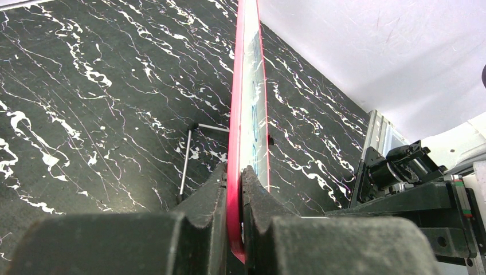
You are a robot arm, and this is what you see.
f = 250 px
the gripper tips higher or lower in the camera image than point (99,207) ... higher
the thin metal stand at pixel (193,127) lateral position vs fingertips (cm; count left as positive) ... 7.9
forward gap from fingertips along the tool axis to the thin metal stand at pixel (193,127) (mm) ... 220
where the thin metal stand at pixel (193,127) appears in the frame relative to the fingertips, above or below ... above
